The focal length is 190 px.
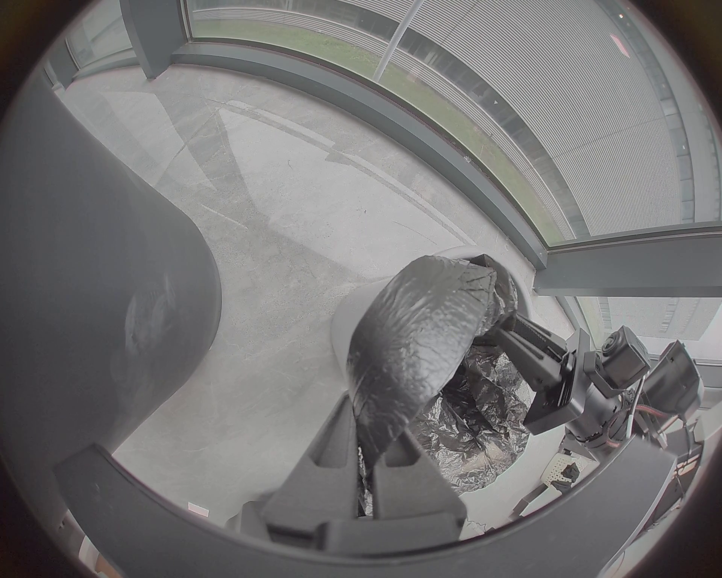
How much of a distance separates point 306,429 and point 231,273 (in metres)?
0.323

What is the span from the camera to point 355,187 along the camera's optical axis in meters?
0.343

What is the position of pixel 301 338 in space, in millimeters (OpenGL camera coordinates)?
(-104, -85, -324)

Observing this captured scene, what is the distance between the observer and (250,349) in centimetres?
29.8

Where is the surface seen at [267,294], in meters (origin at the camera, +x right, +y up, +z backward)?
(-0.158, -0.008, -0.307)

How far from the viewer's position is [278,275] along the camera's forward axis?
12.29 inches

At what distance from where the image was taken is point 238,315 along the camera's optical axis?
292 millimetres

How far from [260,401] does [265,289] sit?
206mm

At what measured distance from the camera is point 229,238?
0.932 ft

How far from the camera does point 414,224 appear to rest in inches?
15.12

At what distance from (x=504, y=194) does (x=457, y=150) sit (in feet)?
0.636

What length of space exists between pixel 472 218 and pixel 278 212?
1.463 ft

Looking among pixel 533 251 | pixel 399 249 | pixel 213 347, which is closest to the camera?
pixel 213 347

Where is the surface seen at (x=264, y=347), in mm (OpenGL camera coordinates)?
(-166, -100, -305)

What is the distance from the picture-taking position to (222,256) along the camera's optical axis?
282 millimetres

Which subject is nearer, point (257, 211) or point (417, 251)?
point (257, 211)

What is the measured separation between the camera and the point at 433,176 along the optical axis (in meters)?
0.398

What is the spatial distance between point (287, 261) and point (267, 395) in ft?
0.798

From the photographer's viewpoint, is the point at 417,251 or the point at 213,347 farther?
the point at 417,251

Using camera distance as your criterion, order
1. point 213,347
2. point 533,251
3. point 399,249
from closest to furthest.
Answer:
point 213,347 < point 399,249 < point 533,251

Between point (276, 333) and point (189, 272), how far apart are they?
0.174 meters

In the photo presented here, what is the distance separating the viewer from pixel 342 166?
333 millimetres
